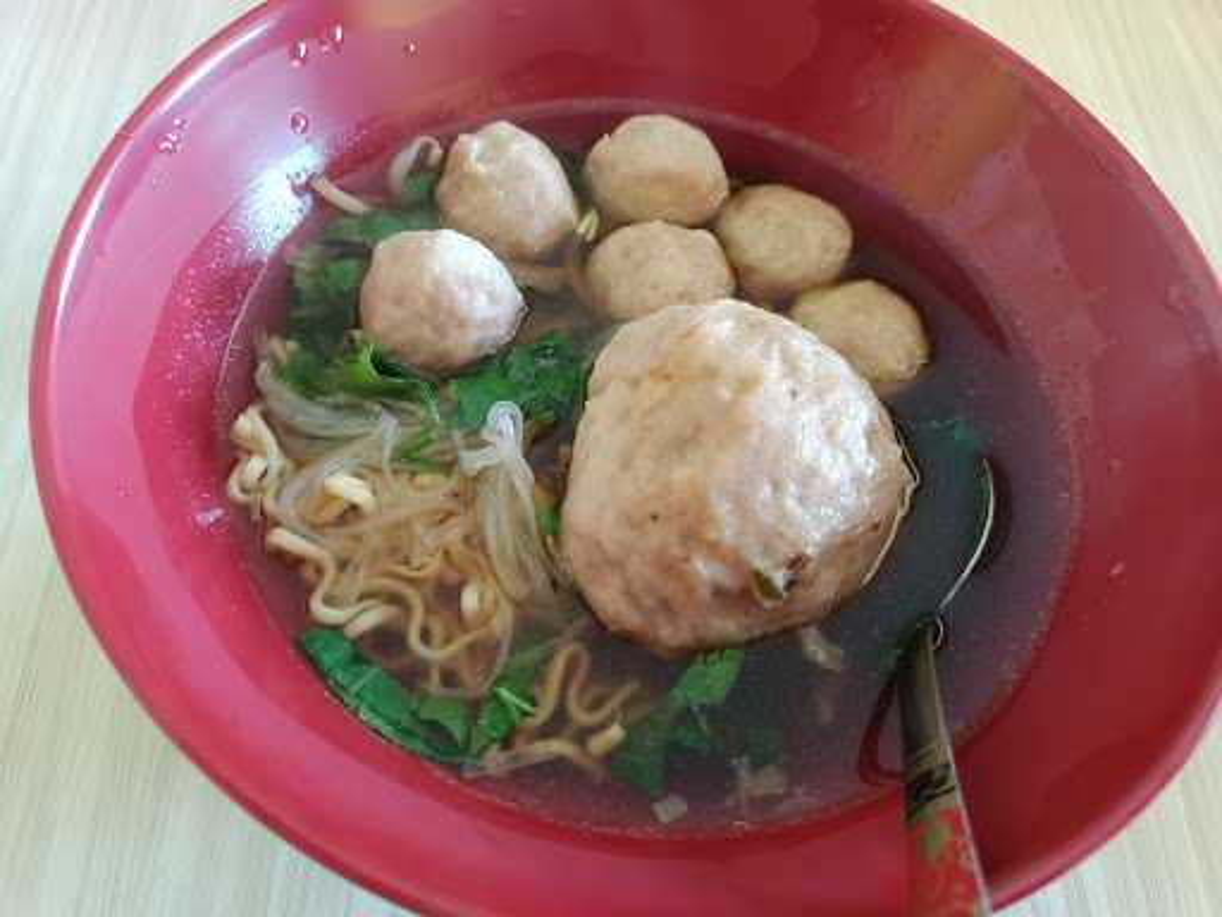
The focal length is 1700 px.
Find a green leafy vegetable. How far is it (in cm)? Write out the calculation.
Pixel: (387, 700)
Opposite edges: (299, 638), (466, 755)
Size in pixels = sqrt((466 - 299)^2 + (755 - 638)^2) = 204 px
Real size ≈ 4.1 cm
Depth = focal length * real size / size in pixels = 1700 * 4.1 / 204 = 34.2 cm
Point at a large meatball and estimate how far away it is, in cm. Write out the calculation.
Pixel: (726, 478)
Opposite edges: (633, 638), (810, 335)
Size in pixels = sqrt((810 - 633)^2 + (638 - 335)^2) = 351 px
Real size ≈ 6.8 cm
Depth = focal length * real size / size in pixels = 1700 * 6.8 / 351 = 32.9 cm
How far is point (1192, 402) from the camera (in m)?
0.35
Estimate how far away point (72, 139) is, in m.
0.43
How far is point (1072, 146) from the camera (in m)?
0.37
